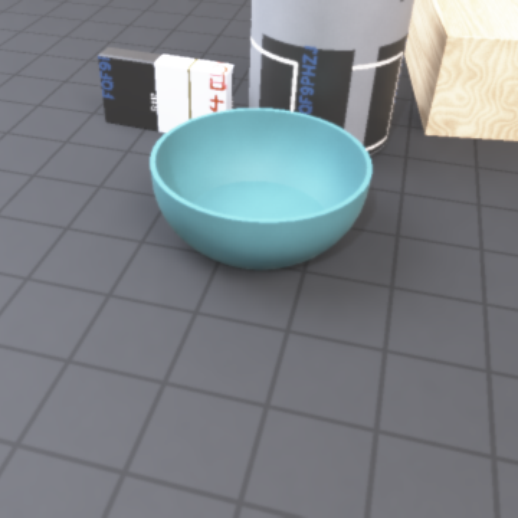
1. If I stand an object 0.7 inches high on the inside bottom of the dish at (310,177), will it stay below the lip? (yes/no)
Yes
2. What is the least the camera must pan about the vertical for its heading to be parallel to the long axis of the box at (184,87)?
76 degrees
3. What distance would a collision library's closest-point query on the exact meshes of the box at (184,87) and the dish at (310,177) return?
1.1 inches
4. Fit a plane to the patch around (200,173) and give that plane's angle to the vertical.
33 degrees
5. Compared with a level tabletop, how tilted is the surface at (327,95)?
90 degrees
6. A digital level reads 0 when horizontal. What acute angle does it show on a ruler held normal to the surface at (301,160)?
25 degrees
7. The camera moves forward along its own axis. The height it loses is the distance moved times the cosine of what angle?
51 degrees
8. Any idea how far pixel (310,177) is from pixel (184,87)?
3.2 inches
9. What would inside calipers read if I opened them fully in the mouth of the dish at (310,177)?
3.3 inches
